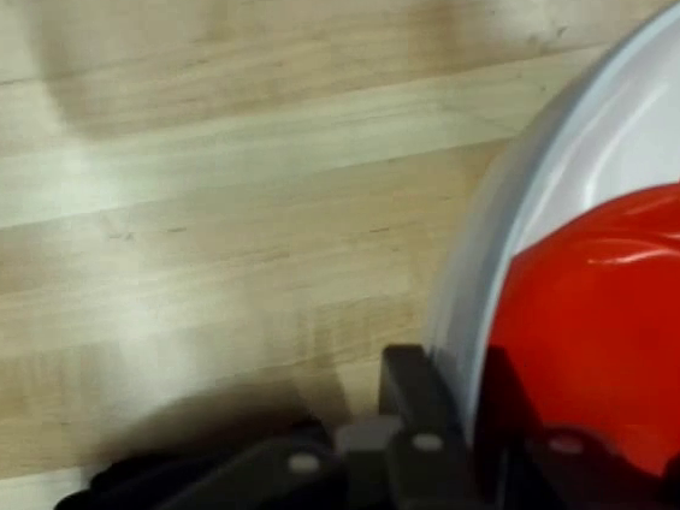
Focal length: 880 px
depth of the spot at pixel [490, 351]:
6.4 inches
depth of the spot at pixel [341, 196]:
13.7 inches
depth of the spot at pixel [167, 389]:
14.2 inches
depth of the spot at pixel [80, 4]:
12.9 inches
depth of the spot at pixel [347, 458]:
5.0 inches
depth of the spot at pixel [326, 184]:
13.6 inches
